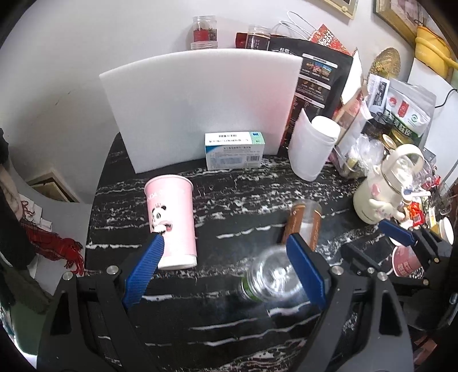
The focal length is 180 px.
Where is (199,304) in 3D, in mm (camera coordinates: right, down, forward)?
(-42, 193, 230)

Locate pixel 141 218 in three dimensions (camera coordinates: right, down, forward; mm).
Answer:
(-171, 71, 323)

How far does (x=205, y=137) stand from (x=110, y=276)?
0.325 meters

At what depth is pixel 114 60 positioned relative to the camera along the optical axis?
33.5cm

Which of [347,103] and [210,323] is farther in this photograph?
[347,103]

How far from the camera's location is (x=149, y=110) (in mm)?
292

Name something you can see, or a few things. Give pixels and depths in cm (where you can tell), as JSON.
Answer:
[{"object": "small medicine box", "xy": [234, 155], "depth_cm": 36.9}, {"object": "black marble table", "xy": [229, 329], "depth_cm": 20.4}, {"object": "white foam board", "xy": [200, 106], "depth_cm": 30.8}, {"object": "green label", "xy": [247, 288]}, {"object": "panda", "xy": [171, 221], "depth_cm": 24.2}]

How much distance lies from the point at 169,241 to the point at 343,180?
0.429 m

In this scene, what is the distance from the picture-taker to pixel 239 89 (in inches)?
11.30

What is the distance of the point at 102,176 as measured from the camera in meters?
0.392

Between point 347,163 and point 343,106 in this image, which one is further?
point 347,163

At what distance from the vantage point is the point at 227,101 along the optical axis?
306 mm

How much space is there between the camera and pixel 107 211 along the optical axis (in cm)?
32.6

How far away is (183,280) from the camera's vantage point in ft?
0.833

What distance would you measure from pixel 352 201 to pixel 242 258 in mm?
300

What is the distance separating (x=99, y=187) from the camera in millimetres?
369

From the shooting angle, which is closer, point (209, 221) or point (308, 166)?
point (209, 221)

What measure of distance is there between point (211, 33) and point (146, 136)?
31.1 cm
